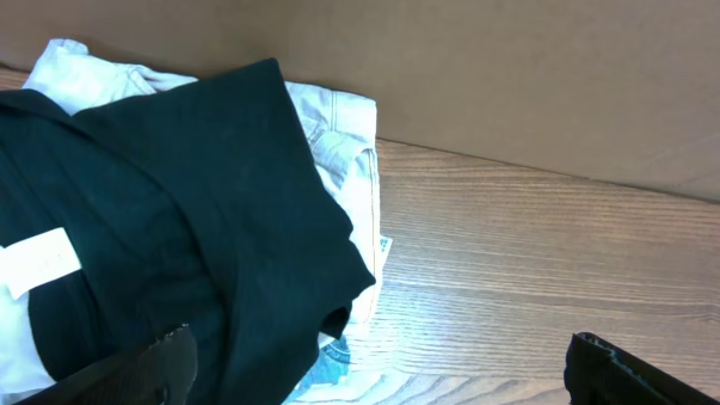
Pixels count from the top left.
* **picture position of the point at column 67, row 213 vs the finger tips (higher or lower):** higher
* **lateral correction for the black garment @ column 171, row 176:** left
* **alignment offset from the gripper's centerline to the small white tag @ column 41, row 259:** left: 189 millimetres; down: 47 millimetres
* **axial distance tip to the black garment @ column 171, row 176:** 150 millimetres
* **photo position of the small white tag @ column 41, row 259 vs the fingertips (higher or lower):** higher
